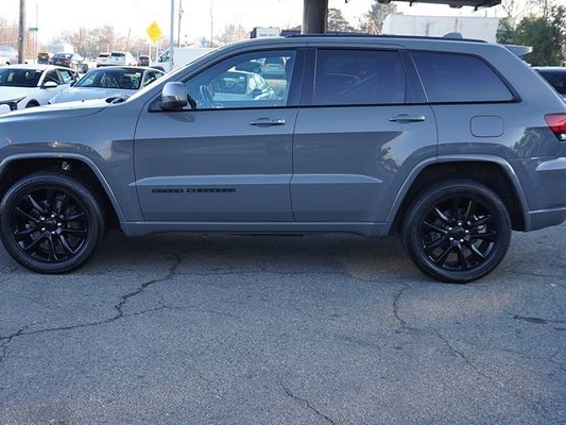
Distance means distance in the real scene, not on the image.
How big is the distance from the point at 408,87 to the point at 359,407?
2.86m

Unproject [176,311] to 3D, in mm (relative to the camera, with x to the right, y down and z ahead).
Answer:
(-757, 708, 4950)

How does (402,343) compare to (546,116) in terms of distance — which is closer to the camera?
(402,343)

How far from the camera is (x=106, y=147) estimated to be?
548cm

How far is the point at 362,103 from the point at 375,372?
2.34 meters

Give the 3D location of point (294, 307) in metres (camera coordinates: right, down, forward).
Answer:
(0.09, 0.69, 5.07)

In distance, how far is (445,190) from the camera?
554 centimetres

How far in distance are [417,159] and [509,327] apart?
147 cm

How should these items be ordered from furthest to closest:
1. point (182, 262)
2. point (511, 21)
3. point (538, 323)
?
point (511, 21) → point (182, 262) → point (538, 323)

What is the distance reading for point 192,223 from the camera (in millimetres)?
5655

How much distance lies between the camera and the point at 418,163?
5479 millimetres

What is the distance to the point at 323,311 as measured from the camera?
16.4 ft

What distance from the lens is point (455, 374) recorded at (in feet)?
13.3

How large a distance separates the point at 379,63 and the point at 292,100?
2.59 feet

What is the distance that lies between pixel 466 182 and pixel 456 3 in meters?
22.5

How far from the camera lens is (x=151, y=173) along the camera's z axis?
5520 millimetres

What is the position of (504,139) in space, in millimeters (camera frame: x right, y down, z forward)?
(1744, -572, 5467)

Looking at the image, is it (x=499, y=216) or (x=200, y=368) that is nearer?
(x=200, y=368)

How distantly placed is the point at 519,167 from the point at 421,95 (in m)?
0.96

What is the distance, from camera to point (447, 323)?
15.8 feet

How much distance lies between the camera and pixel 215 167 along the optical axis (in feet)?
18.0

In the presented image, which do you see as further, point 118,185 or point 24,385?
point 118,185

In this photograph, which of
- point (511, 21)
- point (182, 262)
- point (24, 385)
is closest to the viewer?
point (24, 385)
